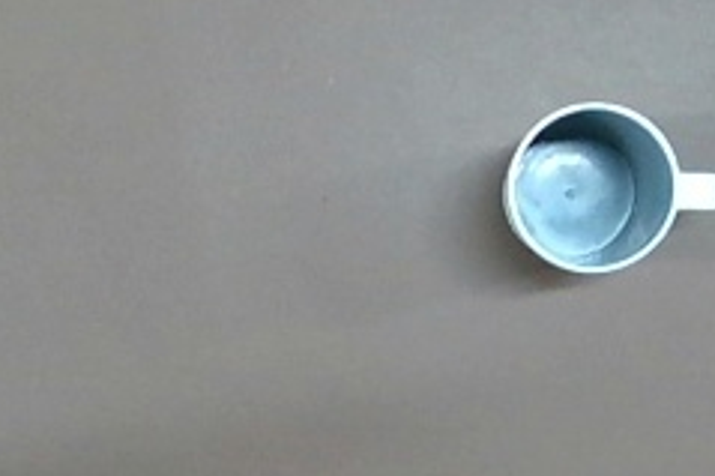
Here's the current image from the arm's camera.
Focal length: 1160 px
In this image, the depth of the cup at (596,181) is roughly 65 cm.
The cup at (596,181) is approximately 10 cm in width.
